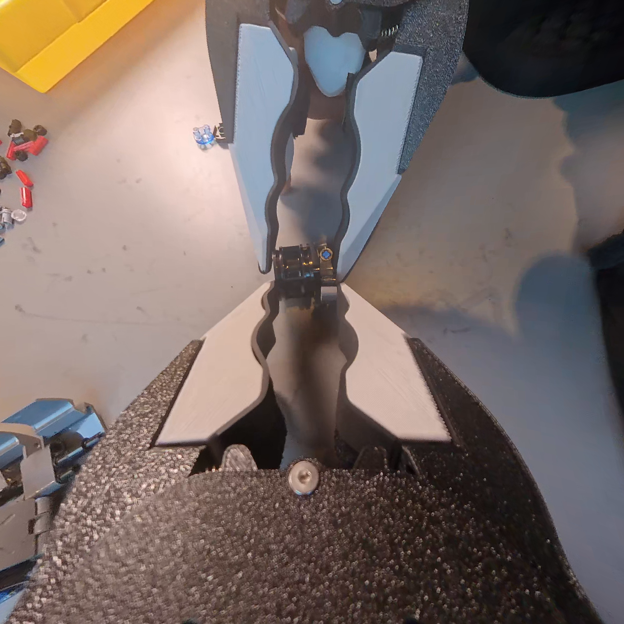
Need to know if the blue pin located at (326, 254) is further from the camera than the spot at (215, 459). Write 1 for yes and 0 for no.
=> 1
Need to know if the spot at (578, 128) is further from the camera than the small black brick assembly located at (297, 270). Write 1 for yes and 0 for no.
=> 1
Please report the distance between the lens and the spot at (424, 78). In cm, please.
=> About 10.4 centimetres
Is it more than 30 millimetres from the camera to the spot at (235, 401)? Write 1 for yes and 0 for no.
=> 1
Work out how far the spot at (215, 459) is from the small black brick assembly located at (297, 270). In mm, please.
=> About 95 millimetres
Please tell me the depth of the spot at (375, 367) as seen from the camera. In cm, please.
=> About 8.3 centimetres
